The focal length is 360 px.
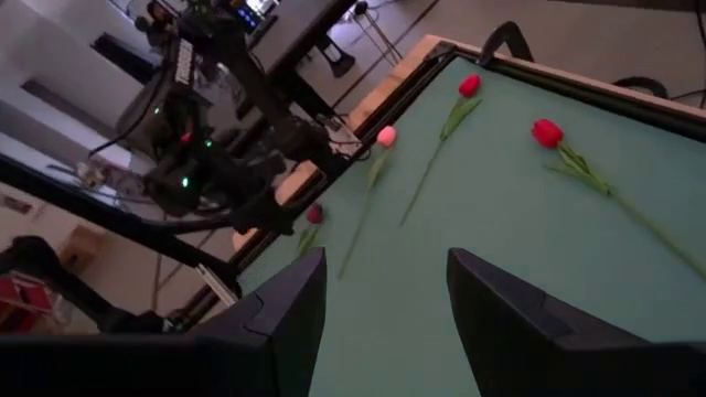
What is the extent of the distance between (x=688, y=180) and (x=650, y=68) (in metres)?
1.387

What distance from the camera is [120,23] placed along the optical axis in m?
4.502

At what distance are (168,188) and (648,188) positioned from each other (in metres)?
0.592

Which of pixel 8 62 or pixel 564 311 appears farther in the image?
pixel 8 62

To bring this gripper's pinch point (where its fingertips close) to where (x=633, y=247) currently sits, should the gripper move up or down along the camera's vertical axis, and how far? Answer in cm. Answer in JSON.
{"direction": "down", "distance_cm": 3.4}

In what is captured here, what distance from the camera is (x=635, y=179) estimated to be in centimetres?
43.5

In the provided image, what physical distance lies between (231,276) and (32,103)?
17.667 feet

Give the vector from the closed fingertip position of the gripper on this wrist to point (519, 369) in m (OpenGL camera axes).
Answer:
(0.020, -0.014, 0.041)

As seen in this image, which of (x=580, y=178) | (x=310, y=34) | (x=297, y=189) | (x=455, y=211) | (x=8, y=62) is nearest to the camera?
(x=580, y=178)

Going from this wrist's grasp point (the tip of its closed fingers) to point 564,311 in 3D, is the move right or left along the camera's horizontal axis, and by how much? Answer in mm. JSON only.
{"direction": "right", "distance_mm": 28}

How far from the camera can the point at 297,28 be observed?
3.855 feet

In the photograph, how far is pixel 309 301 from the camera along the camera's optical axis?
8.1 cm

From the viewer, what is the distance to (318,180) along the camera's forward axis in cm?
85.5

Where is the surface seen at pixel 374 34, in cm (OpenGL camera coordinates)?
(15.9, 146.1, -314.4)

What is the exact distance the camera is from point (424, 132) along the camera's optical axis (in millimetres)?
720

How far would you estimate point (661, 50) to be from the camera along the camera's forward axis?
4.695 ft

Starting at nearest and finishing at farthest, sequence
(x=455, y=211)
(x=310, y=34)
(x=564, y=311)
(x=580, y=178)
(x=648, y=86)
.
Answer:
(x=564, y=311), (x=580, y=178), (x=455, y=211), (x=310, y=34), (x=648, y=86)

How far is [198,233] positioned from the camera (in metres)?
0.856

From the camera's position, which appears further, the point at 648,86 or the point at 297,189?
the point at 648,86

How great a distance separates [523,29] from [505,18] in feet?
0.683

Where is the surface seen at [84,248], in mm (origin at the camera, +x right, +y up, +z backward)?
(-3631, -638, -4740)

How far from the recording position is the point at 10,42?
162.94 inches

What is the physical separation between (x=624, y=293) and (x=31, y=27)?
234.27 inches

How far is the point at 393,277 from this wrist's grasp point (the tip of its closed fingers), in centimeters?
49.2

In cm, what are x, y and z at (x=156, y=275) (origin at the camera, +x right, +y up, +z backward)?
(-190.6, -70.6, -339.2)

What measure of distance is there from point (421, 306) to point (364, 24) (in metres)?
3.381

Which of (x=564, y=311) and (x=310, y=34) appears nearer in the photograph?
(x=564, y=311)
